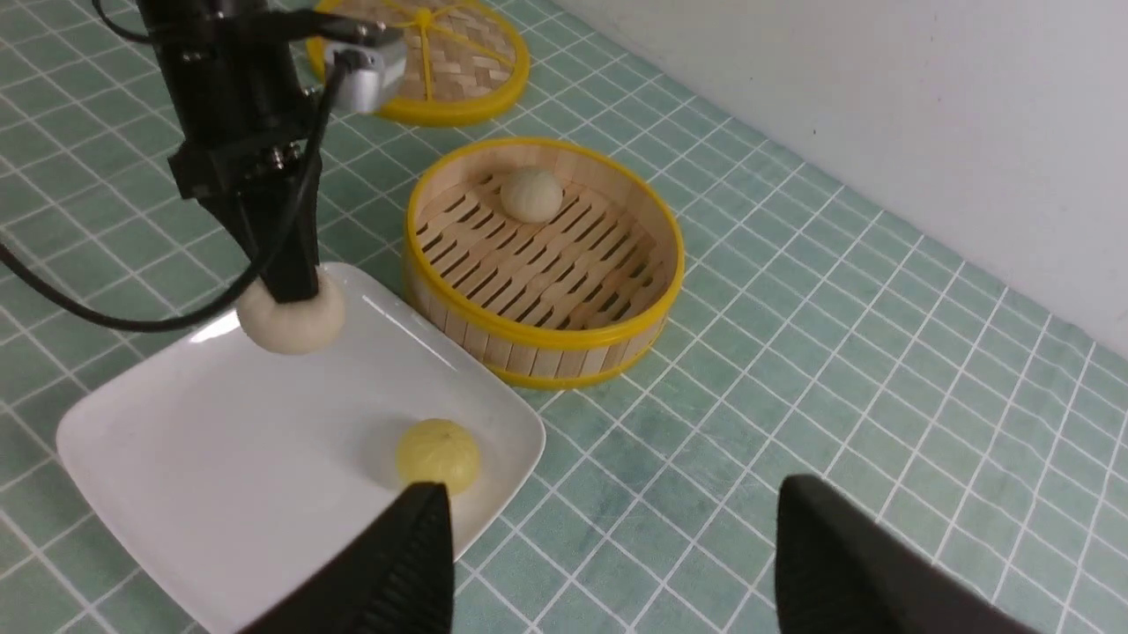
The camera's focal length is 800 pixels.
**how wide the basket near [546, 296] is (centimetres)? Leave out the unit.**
22.8

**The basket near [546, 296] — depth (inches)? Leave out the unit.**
25.3

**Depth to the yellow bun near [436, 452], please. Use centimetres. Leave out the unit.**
51.1

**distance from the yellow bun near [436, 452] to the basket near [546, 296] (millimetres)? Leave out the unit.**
180

